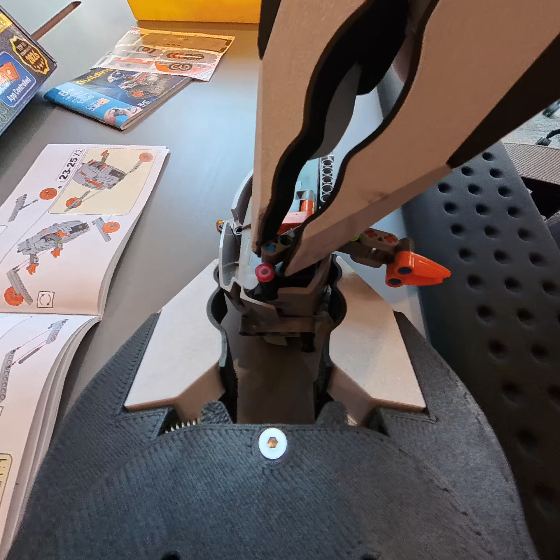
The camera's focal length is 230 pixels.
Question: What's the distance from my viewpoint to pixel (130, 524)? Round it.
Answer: 0.04 m.

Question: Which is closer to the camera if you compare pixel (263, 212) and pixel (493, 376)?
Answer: Pixel (263, 212).

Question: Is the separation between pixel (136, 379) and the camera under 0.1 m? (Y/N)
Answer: Y.

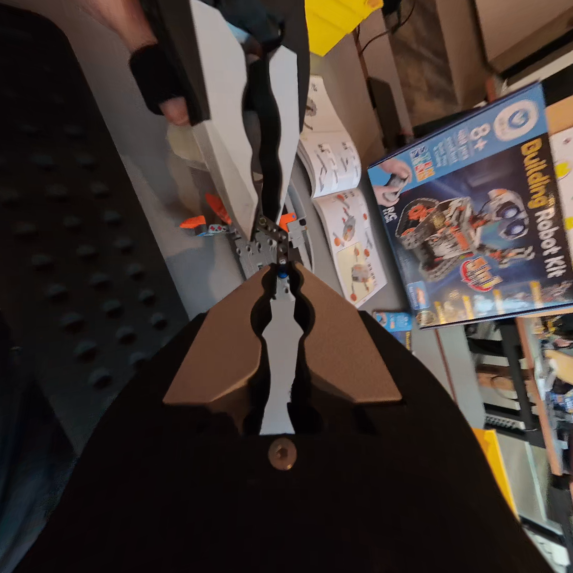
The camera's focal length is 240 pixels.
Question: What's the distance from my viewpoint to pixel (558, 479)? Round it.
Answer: 1.65 m.

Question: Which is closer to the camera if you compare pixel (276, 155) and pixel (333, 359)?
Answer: Pixel (333, 359).

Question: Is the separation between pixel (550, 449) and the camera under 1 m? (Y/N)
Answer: N.

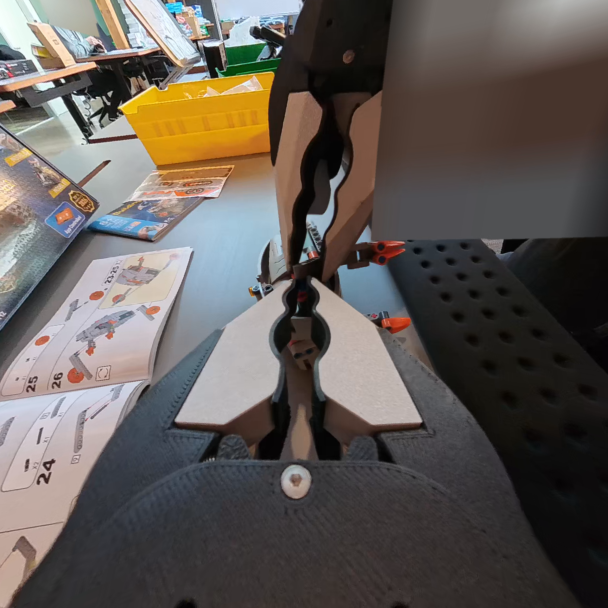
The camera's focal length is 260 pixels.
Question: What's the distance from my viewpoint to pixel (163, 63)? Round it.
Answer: 3.66 m.

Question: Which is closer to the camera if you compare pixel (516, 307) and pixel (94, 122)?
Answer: Pixel (516, 307).

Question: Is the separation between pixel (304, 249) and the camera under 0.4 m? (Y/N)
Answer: Y.

